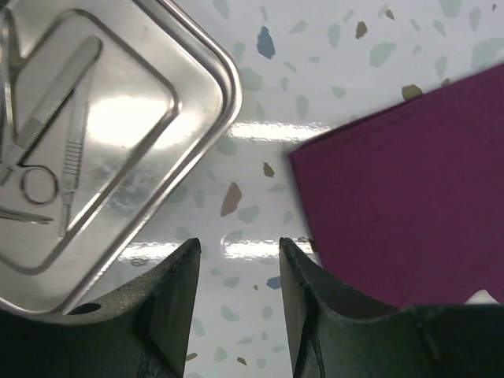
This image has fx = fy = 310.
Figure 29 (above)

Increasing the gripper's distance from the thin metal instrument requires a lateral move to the right.
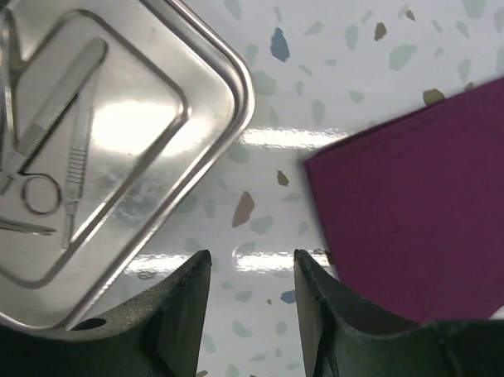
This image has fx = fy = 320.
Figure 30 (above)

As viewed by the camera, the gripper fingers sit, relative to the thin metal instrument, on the right.
